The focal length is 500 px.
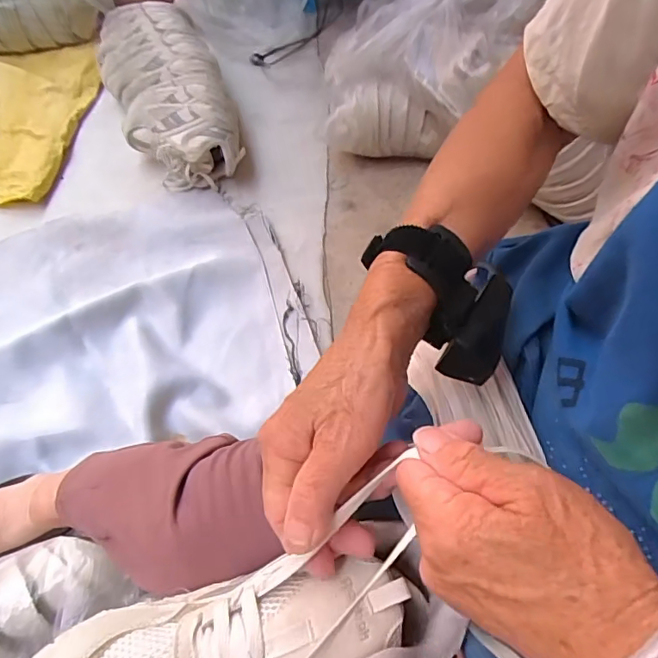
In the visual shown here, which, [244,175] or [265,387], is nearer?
[265,387]

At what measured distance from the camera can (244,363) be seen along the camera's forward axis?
77.0cm

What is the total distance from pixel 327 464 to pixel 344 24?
48.91 inches

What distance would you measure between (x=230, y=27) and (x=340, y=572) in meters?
1.279

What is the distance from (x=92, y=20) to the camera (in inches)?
47.68

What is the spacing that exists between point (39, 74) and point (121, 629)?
130.7 cm

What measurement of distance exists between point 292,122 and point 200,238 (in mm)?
371

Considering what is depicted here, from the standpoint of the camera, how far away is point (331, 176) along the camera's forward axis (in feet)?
3.317

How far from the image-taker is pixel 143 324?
78.4cm

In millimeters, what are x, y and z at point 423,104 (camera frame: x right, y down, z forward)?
(170, -405, 908)

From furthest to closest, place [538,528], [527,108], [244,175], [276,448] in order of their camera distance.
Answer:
[244,175] → [527,108] → [276,448] → [538,528]

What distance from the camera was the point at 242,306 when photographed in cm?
81.8

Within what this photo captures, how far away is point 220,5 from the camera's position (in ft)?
3.883

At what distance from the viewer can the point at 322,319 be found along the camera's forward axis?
32.02 inches

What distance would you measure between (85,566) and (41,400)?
336mm

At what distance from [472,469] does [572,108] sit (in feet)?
0.686

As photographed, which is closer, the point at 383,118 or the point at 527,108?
the point at 527,108

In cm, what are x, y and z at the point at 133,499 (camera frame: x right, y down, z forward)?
(-15.1, 13.1, 38.7)

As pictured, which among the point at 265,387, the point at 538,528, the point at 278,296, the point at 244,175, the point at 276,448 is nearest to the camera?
the point at 538,528

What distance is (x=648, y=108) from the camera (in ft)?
0.817

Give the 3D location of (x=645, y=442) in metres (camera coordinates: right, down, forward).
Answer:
(0.150, 0.053, 0.243)

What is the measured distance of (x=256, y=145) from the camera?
0.994 meters

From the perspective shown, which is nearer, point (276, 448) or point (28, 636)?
point (276, 448)
